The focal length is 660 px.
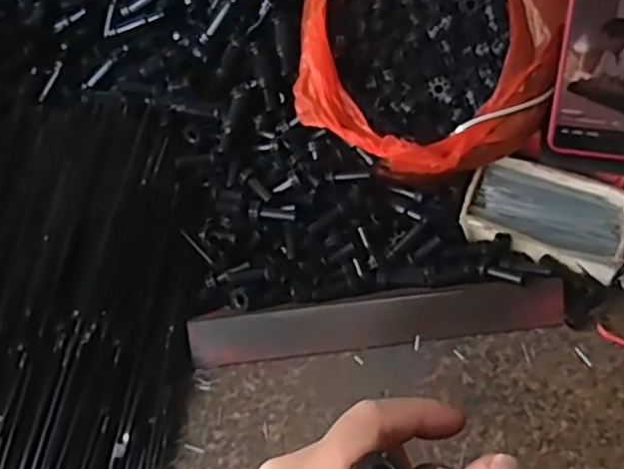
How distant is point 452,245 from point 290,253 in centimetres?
13.2

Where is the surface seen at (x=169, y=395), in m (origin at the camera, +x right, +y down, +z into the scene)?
(-0.102, 0.114, 0.485)

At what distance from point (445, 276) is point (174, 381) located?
8.70 inches

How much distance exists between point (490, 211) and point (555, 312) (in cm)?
9.6

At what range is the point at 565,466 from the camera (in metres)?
0.453

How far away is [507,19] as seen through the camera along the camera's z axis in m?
0.540

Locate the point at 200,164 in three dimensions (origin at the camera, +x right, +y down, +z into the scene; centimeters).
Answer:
(-9.7, -6.3, 57.8)

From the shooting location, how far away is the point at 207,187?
0.580 m

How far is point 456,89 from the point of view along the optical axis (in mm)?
548

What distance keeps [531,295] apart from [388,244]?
4.77 inches

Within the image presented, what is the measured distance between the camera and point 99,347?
0.489 meters

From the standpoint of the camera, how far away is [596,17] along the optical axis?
521 mm

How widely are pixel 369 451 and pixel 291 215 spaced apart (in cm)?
33.3

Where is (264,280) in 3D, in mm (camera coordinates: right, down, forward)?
(-37, 35, 530)

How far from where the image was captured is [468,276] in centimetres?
52.1

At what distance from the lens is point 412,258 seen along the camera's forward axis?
0.547 m

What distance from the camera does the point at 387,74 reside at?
563 millimetres

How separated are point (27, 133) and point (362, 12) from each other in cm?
31.7
